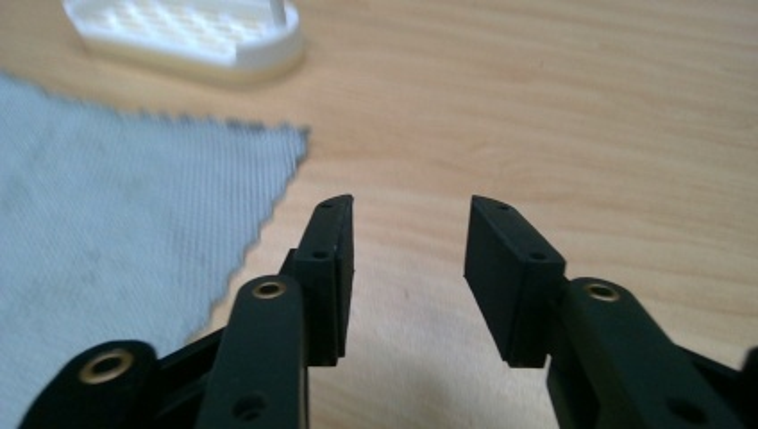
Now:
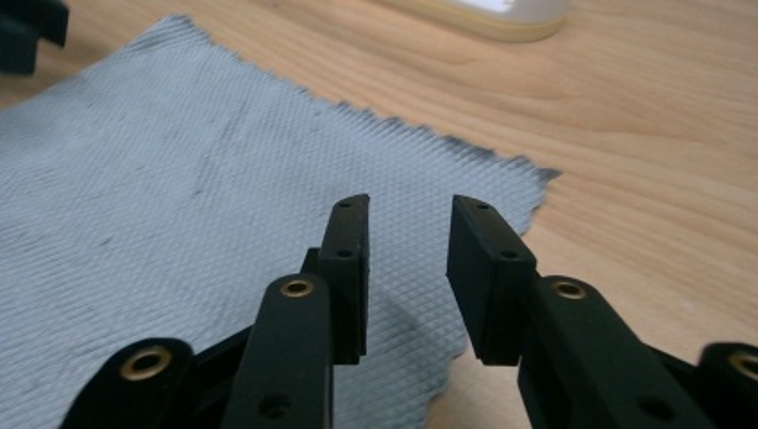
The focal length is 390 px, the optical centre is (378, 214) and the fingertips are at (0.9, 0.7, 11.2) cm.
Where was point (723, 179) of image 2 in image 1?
[408, 188]
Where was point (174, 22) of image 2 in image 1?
out of view
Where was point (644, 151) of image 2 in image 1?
[348, 173]
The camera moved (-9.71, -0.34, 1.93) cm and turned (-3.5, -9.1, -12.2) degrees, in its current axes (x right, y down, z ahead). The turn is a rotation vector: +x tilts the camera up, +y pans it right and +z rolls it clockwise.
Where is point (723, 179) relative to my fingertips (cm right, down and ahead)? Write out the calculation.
Same point in image 1: (408, 188)
Lens distortion: small
Corrected for the turn = (408, 188) rotated by (3.5, 9.1, 12.2) degrees = (479, 177)
Shift in x = 479 - 723 = -244 px
Pixels from centre = 479 - 378 = 101 px
Depth = (focal length * move right - pixels from centre * move ahead) / shift = (390 * (-9.71) - 101 * 1.93) / (-244) = (-3786.9 - 194.93) / (-244) = -3981.83 / (-244) = 16.3 cm
Right of the camera ≈ 14.6 cm
Down from the camera ≈ -1.5 cm
From the fingertips = (right, down, depth) - fingertips = (14.6, -1.5, 16.3) - (0.9, 0.7, 11.2) = (13.7, -2.2, 5.1) cm
Between the fingers? no
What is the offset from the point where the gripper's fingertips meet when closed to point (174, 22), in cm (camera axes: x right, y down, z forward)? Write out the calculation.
Same point in image 1: out of view, so can't triangulate
Estimated depth ≈ 22.2 cm
Right of the camera ≈ -11.7 cm
Down from the camera ≈ -11.1 cm
From the fingertips = (right, down, depth) - fingertips = (-11.7, -11.1, 22.2) - (0.9, 0.7, 11.2) = (-12.6, -11.8, 11.0) cm
Between the fingers? no
